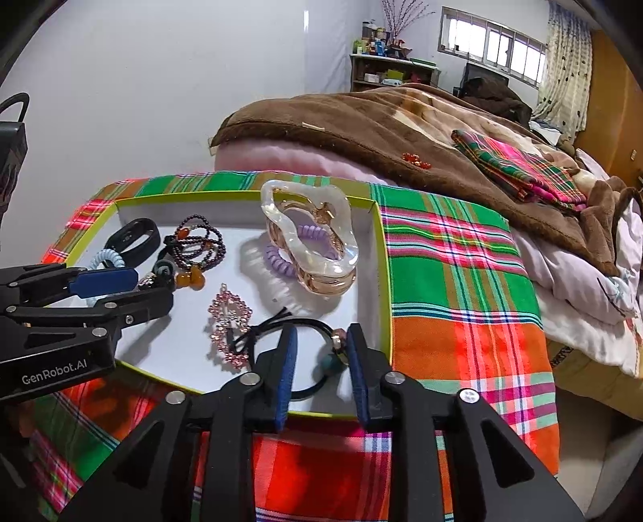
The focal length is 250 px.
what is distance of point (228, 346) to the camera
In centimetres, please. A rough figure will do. 14 cm
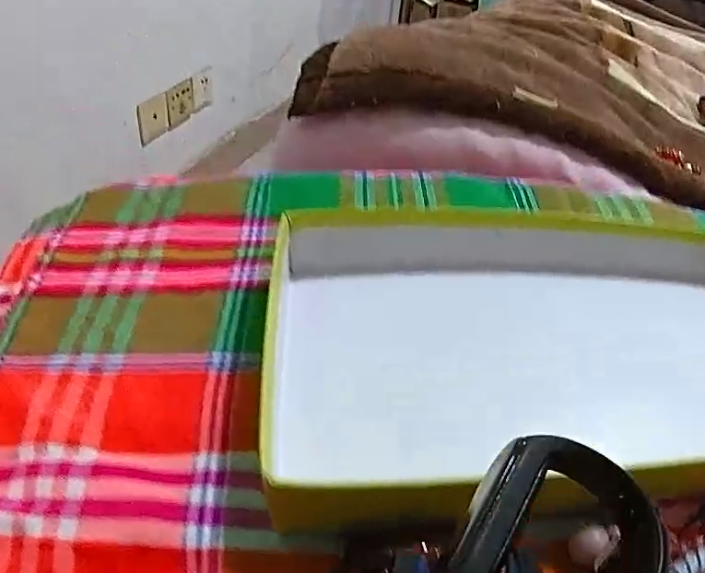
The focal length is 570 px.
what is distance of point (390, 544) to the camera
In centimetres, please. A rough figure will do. 17 cm
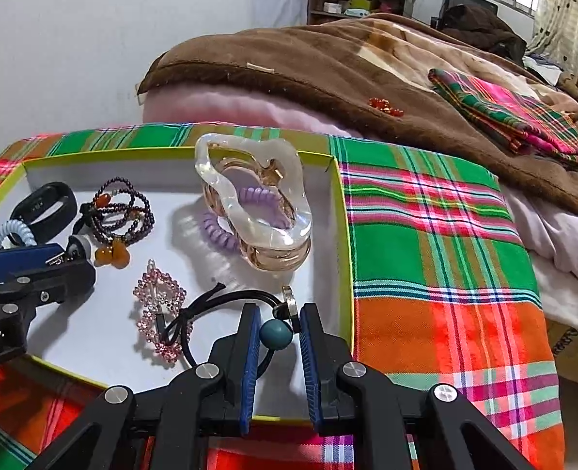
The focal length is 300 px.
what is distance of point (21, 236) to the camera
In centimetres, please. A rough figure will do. 14 cm
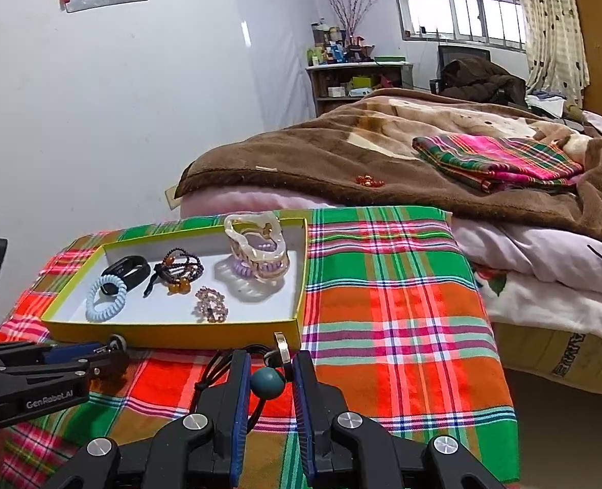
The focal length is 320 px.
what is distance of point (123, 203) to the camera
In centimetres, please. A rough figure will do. 106 cm
